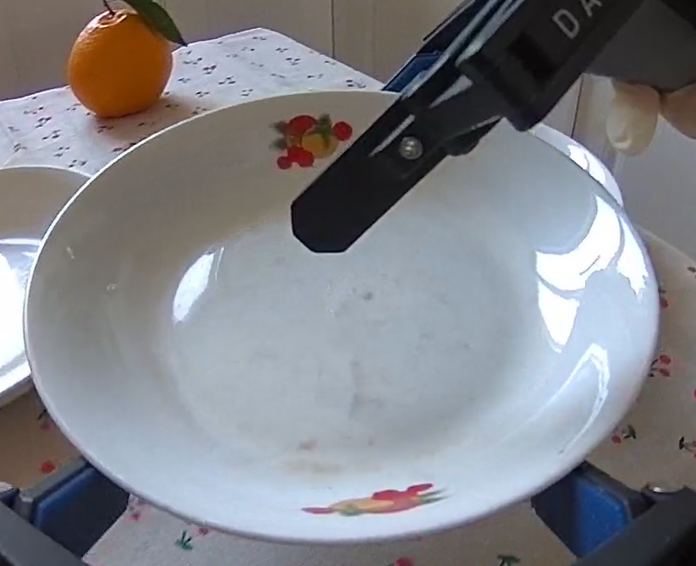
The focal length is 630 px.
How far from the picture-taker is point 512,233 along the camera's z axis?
0.652 ft

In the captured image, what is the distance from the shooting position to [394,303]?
18.8 cm

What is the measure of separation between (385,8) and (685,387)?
108.6 cm

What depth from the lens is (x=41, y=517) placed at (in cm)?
9.3

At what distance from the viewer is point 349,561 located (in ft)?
0.611

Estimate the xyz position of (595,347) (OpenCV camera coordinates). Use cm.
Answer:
(6.2, 1.6, 14.9)

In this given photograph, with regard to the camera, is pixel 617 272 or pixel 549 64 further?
pixel 617 272

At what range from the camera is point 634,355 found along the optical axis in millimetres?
131

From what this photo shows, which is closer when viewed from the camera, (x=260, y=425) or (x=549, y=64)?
(x=549, y=64)

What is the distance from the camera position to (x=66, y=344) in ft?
0.475

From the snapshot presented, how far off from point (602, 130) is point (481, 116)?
0.844 m

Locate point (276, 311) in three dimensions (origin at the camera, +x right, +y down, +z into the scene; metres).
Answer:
(-0.021, 0.008, 0.184)

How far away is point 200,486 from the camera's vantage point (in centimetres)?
12.2

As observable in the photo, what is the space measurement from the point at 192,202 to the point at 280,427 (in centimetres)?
9.0

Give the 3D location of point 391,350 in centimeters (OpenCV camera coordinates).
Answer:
(1.2, 1.9, 17.4)

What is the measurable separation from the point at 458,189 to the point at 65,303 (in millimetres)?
134

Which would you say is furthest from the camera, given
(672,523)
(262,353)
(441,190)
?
(441,190)

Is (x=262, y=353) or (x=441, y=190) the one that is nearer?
(x=262, y=353)

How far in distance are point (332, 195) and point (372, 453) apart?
6.3 cm

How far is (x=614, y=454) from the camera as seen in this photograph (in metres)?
0.218

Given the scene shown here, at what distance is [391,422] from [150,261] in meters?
0.089

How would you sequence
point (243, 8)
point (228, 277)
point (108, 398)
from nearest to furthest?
point (108, 398), point (228, 277), point (243, 8)

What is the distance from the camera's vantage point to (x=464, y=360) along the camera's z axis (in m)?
0.171
